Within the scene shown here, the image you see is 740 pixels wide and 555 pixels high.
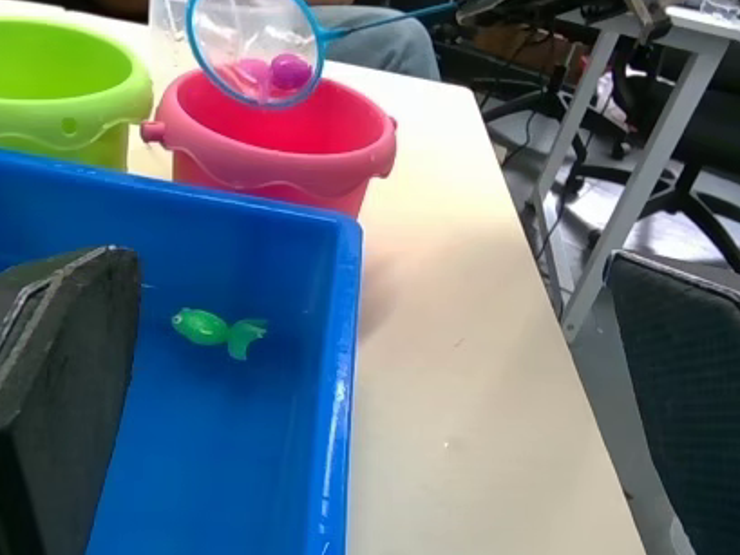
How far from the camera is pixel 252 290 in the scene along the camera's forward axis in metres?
0.299

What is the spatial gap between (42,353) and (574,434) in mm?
299

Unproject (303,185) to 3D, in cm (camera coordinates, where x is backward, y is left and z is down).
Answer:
(-30.6, 2.9, -3.9)

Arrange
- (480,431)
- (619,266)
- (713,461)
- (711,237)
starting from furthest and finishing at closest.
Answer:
1. (711,237)
2. (480,431)
3. (619,266)
4. (713,461)

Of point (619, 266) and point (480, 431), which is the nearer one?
point (619, 266)

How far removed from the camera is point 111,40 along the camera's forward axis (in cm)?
35.2

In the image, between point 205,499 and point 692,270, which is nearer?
point 692,270

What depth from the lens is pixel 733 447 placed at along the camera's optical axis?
0.235 ft

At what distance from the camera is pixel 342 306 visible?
24.2 centimetres

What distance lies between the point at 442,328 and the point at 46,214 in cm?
19.8

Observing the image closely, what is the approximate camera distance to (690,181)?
1870 mm

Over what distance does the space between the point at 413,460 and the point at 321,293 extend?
77mm

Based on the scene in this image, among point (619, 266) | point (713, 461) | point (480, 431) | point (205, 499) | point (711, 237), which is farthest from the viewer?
point (711, 237)

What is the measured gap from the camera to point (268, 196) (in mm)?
306

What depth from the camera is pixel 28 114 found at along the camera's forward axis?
0.956 ft

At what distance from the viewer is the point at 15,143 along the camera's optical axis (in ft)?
0.959

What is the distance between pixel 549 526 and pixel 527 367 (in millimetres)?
101

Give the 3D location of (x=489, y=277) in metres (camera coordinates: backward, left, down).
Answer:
(-0.419, -0.069, 0.001)

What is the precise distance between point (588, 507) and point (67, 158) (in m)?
0.263

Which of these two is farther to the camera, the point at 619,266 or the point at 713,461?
the point at 619,266

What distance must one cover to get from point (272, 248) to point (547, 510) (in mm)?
153

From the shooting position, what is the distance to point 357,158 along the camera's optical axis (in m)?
0.314

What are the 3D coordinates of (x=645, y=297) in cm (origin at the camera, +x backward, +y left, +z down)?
(-9.1, -3.4, 0.3)
